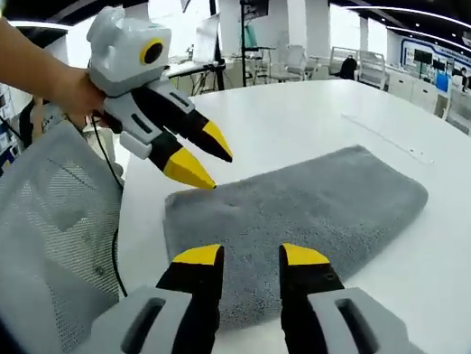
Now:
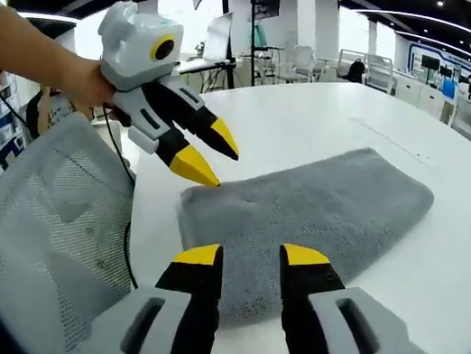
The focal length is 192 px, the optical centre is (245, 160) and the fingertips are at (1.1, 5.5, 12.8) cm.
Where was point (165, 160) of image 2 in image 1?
[158, 164]
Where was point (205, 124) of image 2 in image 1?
[196, 127]
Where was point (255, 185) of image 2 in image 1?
[239, 189]
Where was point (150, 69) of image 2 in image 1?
[139, 74]
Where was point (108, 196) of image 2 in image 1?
[102, 202]
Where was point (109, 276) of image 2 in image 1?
[101, 282]
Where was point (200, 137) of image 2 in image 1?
[192, 141]
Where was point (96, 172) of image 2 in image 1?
[86, 179]
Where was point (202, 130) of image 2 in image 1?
[194, 134]
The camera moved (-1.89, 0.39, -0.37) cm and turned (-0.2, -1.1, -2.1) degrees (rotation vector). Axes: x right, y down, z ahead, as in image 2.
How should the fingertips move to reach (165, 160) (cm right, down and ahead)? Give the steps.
Same point in image 1: (158, 164)
Lens distortion: too large to triangulate
Depth ≈ 16.8 cm
Right of the camera ≈ -7.5 cm
Down from the camera ≈ -0.1 cm
From the fingertips = (right, down, depth) − fingertips = (-7.5, -0.1, 16.8) − (1.1, 5.5, 12.8) = (-8.6, -5.6, 4.0) cm
Would closing now pinch that exact spot? no
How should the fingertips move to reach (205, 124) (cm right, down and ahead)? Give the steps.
Same point in image 1: (196, 127)
Lens distortion: small
Without the rotation = (196, 127) rotated by (0.2, 1.1, 2.1) degrees = (201, 125)
Disparity in x = 201 − 205 = -4 px, too small to triangulate
Depth ≈ 20.2 cm
Right of the camera ≈ -4.4 cm
Down from the camera ≈ -4.0 cm
From the fingertips = (right, down, depth) − fingertips = (-4.4, -4.0, 20.2) − (1.1, 5.5, 12.8) = (-5.5, -9.5, 7.4) cm
Would closing now pinch that exact spot? no
